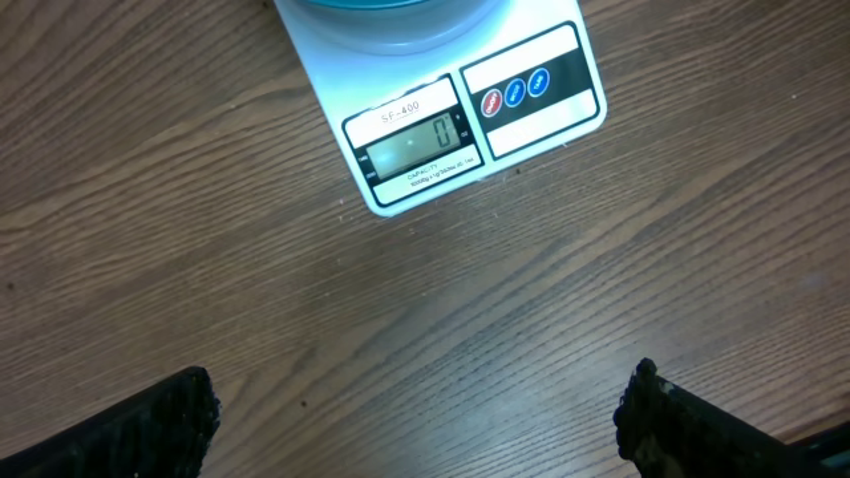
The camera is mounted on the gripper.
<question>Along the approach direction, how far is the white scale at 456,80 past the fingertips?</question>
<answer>18.5 centimeters</answer>
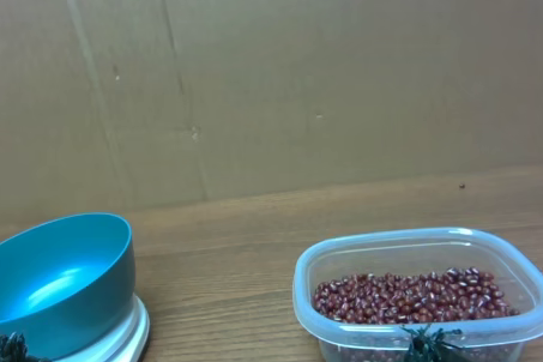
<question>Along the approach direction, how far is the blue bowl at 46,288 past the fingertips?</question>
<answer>26.4 centimeters</answer>
